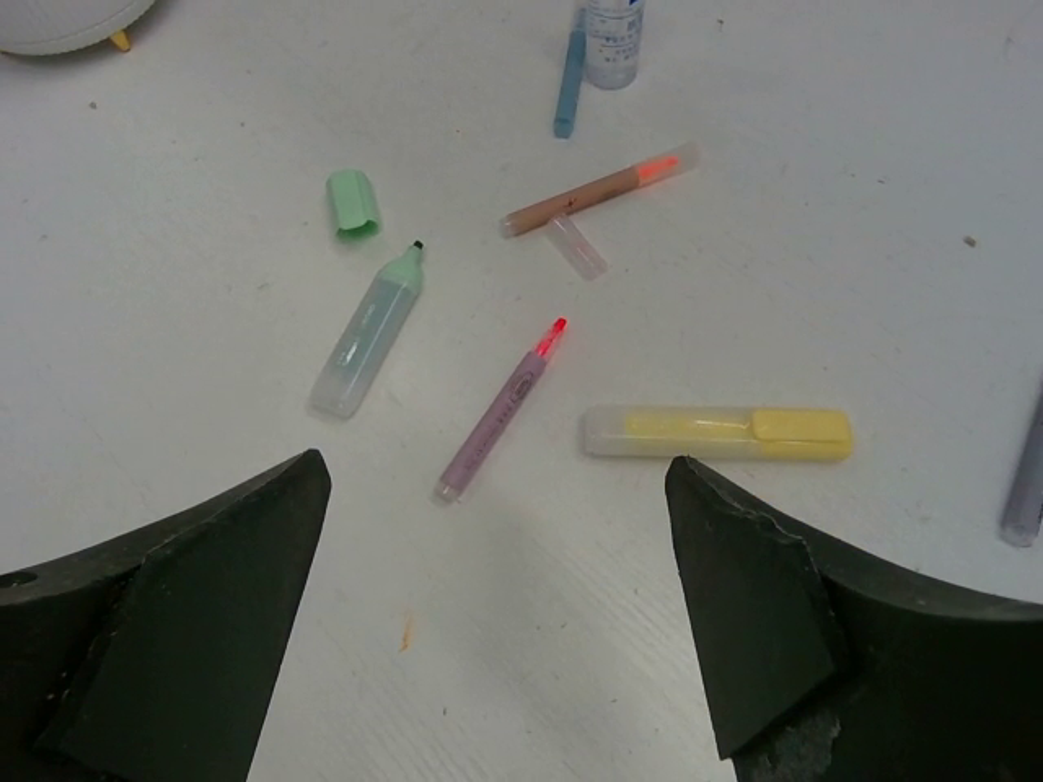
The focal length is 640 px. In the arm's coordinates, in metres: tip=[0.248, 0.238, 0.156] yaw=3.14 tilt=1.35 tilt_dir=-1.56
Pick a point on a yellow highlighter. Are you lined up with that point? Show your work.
Yellow highlighter: pixel (616, 430)
Where the gripper would land, going straight down: (525, 584)
Gap right in the image: about 0.042 m
Gap up in the image: about 0.067 m
Image right, in the arm's axes = (cos(yaw), sin(yaw)) = (cos(3.14), sin(3.14)) = (-1.000, 0.002)
Image up, in the arm's axes = (-sin(yaw), cos(yaw)) = (-0.002, -1.000)
Move = gap right * image right + gap up * image up = 0.042 * (-1.000, 0.002) + 0.067 * (-0.002, -1.000) = (-0.042, -0.067) m
Target = tip + move = (0.248, 0.238) + (-0.042, -0.067) = (0.206, 0.171) m
Length of the move = sqrt((-0.042)^2 + (-0.067)^2) = 0.079 m
Lined up (within 0.02 m)? 0.079 >= 0.02, so no
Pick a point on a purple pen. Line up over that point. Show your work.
Purple pen: pixel (527, 373)
Where the gripper would land, going straight down: (525, 584)
Gap right in the image: about 0.001 m
Gap up in the image: about 0.096 m
Image right, in the arm's axes = (cos(yaw), sin(yaw)) = (cos(3.14), sin(3.14)) = (-1.000, 0.002)
Image up, in the arm's axes = (-sin(yaw), cos(yaw)) = (-0.002, -1.000)
Move = gap right * image right + gap up * image up = 0.001 * (-1.000, 0.002) + 0.096 * (-0.002, -1.000) = (-0.001, -0.096) m
Target = tip + move = (0.248, 0.238) + (-0.001, -0.096) = (0.247, 0.142) m
Length of the move = sqrt((-0.001)^2 + (-0.096)^2) = 0.096 m
Lined up to begin with (within 0.02 m)? 0.096 >= 0.02, so no
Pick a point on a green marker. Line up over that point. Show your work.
Green marker: pixel (346, 378)
Where the gripper would land, going straight down: (525, 584)
Gap right in the image: about -0.085 m
Gap up in the image: about 0.094 m
Image right, in the arm's axes = (cos(yaw), sin(yaw)) = (cos(3.14), sin(3.14)) = (-1.000, 0.002)
Image up, in the arm's axes = (-sin(yaw), cos(yaw)) = (-0.002, -1.000)
Move = gap right * image right + gap up * image up = -0.085 * (-1.000, 0.002) + 0.094 * (-0.002, -1.000) = (0.085, -0.094) m
Target = tip + move = (0.248, 0.238) + (0.085, -0.094) = (0.333, 0.144) m
Length of the move = sqrt(0.085^2 + (-0.094)^2) = 0.127 m
Lined up to begin with (within 0.02 m)? 0.127 >= 0.02, so no
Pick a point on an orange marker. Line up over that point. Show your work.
Orange marker: pixel (682, 158)
Where the gripper would land, going straight down: (525, 584)
Gap right in the image: about 0.090 m
Gap up in the image: about 0.234 m
Image right, in the arm's axes = (cos(yaw), sin(yaw)) = (cos(3.14), sin(3.14)) = (-1.000, 0.002)
Image up, in the arm's axes = (-sin(yaw), cos(yaw)) = (-0.002, -1.000)
Move = gap right * image right + gap up * image up = 0.090 * (-1.000, 0.002) + 0.234 * (-0.002, -1.000) = (-0.090, -0.234) m
Target = tip + move = (0.248, 0.238) + (-0.090, -0.234) = (0.158, 0.004) m
Length of the move = sqrt((-0.090)^2 + (-0.234)^2) = 0.251 m
Lined up to begin with (within 0.02 m)? 0.251 >= 0.02, so no
